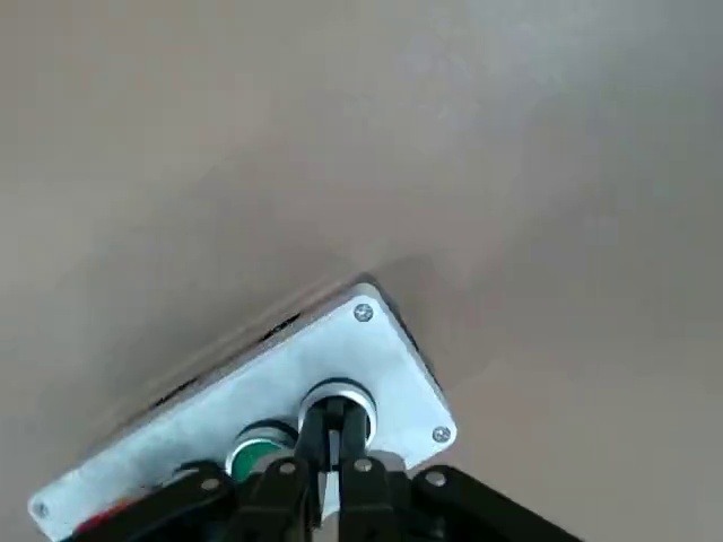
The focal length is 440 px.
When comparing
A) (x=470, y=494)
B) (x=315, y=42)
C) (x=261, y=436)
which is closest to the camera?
(x=470, y=494)

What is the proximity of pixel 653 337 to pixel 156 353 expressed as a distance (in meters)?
0.268

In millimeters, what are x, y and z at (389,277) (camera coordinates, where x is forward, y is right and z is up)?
(228, 14, -2)

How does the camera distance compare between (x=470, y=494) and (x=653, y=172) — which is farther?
(x=653, y=172)

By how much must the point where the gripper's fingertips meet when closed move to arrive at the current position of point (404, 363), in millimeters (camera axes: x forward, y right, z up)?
(10, 24, 20)

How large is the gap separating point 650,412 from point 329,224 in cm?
20.4

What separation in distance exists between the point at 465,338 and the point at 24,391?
0.242m

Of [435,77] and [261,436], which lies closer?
[261,436]

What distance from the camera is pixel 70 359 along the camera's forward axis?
235 mm

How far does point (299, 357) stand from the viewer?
0.539ft

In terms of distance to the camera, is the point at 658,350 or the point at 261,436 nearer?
the point at 261,436

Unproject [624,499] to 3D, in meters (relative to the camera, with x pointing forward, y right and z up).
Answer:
(0.247, 0.149, -0.129)

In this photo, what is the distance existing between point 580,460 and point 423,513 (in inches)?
7.37

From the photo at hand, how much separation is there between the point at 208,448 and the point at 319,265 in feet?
0.328

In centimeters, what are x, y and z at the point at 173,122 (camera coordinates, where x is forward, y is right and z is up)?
(21.7, -9.5, 7.5)

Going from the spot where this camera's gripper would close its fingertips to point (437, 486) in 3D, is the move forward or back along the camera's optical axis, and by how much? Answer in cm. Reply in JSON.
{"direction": "back", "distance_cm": 5.7}

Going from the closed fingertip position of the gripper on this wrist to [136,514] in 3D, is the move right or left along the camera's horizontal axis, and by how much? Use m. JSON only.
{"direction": "left", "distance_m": 0.040}

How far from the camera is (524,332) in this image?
9.17 inches

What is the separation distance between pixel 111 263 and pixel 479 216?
7.59 inches

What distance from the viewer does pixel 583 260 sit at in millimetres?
227

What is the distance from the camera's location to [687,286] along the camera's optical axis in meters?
0.229

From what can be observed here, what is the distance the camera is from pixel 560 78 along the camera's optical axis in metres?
0.214

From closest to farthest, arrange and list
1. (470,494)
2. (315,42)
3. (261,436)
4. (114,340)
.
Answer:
1. (470,494)
2. (261,436)
3. (315,42)
4. (114,340)

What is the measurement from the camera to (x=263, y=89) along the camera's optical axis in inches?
8.46

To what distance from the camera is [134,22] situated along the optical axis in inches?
8.27

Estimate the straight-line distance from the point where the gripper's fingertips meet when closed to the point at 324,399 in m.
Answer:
0.011

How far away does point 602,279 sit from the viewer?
9.01 inches
